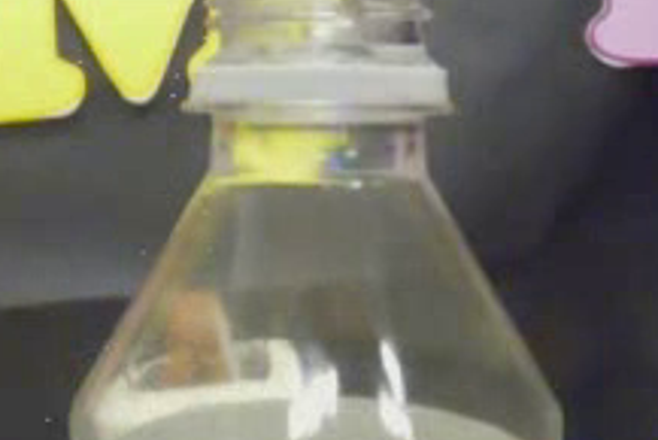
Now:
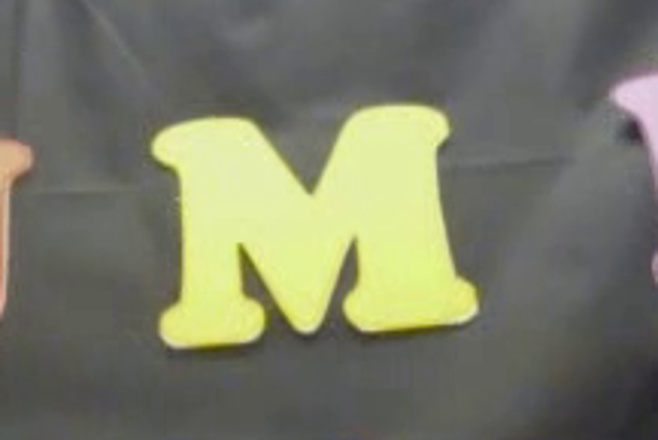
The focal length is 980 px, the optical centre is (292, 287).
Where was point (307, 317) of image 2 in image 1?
[140, 83]
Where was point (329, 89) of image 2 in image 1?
out of view
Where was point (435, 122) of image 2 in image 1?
out of view
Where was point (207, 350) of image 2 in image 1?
[13, 127]
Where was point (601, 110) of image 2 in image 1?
out of view
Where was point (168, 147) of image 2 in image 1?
out of view
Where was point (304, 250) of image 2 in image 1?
out of view
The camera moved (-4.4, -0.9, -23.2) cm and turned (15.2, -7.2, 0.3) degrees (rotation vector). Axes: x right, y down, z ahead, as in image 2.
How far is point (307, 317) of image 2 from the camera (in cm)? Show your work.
Match in image 1: (140, 83)
Lens distortion: too large to triangulate
Depth ≈ 104.7 cm
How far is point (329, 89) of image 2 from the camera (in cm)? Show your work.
Match in image 1: out of view, so can't triangulate
Depth ≈ 112.0 cm
